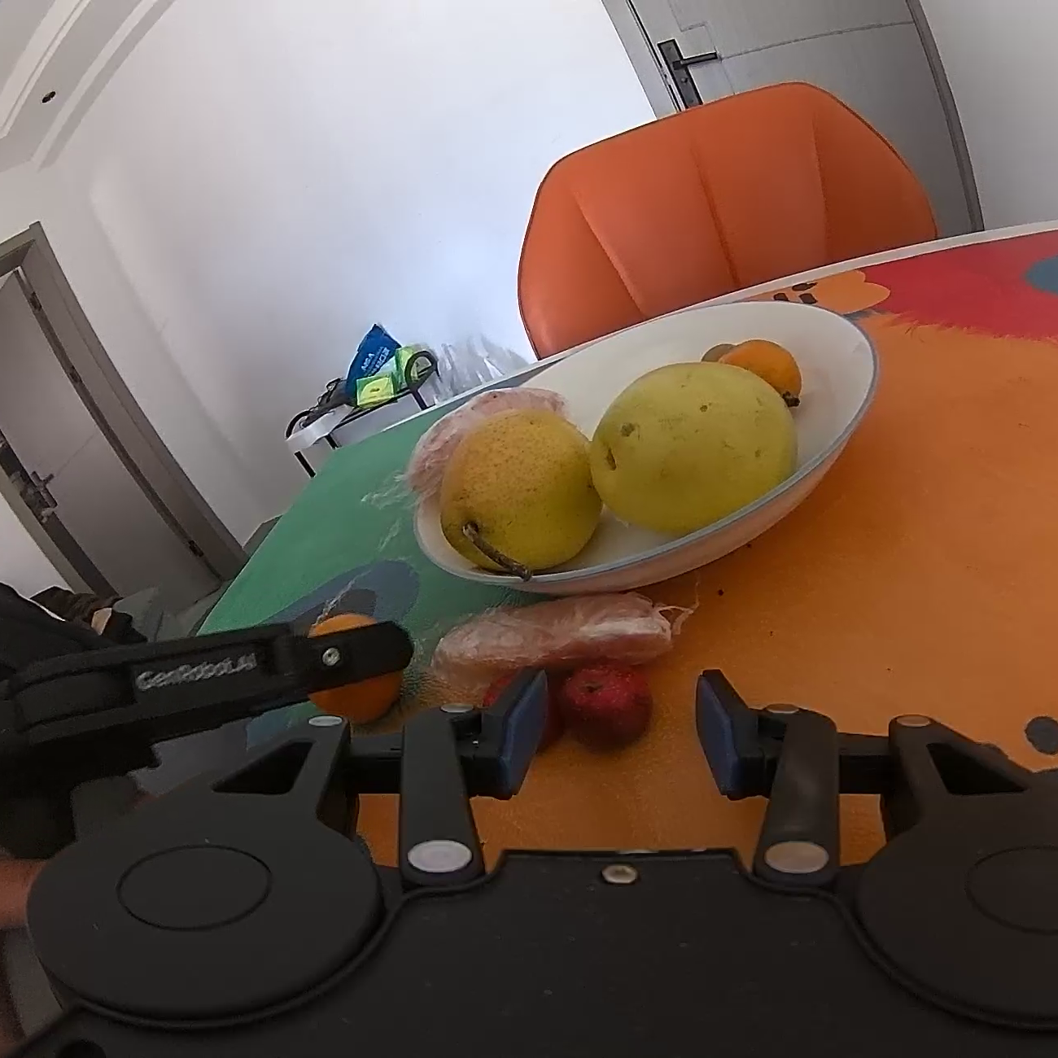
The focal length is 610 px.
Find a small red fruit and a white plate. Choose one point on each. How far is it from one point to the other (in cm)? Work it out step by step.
Small red fruit: pixel (604, 699), depth ≈ 16.2 cm
White plate: pixel (586, 369), depth ≈ 32.5 cm
Difference in the image plane ≈ 13.8 cm
Depth difference = 32.5 − 16.2 = 16.3 cm
Straight-line distance = √(difference in the image plane² + depth difference²) = √(13.8² + 16.3²) = 21.4 cm
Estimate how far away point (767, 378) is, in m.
0.234
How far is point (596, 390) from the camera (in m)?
0.319
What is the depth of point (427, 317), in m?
1.890
